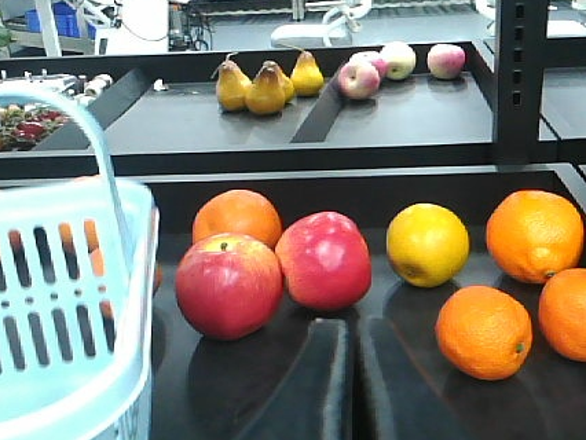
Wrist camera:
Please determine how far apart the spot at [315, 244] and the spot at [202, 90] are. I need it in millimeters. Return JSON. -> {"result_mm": 975}
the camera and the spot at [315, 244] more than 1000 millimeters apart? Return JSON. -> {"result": false}
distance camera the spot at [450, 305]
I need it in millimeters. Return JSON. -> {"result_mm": 529}
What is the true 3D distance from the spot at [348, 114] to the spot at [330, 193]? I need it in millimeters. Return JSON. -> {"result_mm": 477}
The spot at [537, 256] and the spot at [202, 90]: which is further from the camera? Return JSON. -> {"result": "spot at [202, 90]"}
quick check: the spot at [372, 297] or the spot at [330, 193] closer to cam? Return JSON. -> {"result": "spot at [372, 297]"}
